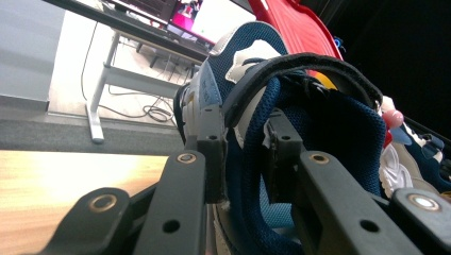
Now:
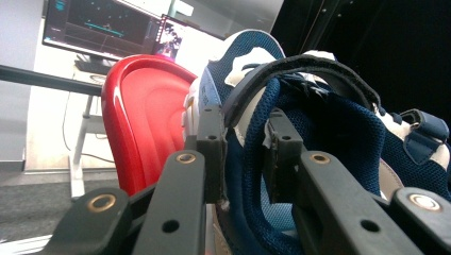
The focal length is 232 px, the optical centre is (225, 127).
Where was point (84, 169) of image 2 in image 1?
[101, 118]
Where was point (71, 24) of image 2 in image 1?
out of view
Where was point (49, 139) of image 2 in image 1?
[66, 88]
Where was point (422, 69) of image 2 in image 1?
[427, 44]
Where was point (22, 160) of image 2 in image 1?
[47, 101]
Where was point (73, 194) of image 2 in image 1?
[94, 136]
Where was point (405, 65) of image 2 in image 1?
[412, 40]
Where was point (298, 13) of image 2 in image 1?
out of view
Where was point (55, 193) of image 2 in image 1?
[77, 134]
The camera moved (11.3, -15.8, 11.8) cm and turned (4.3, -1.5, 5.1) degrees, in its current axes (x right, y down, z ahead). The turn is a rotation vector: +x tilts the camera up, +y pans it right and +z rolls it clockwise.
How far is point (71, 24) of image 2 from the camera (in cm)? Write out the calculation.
Same point in image 1: out of view, so can't triangulate
Depth ≈ 121.8 cm
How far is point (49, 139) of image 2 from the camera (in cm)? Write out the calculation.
Same point in image 1: (66, 88)
Lens distortion: small
Without the rotation = (66, 88) rotated by (-4.3, 1.5, -5.1) degrees = (74, 120)
Shift in x = 74 - 49 = 25 px
Pixels from centre = 74 - 225 = -151 px
Depth = (focal length × move right - pixels from centre × move ahead) / shift = (232 × 11.3 - (-151) × 11.8) / 25 = (2621.6 - (-1781.8)) / 25 = 4403.4 / 25 = 176.1 cm
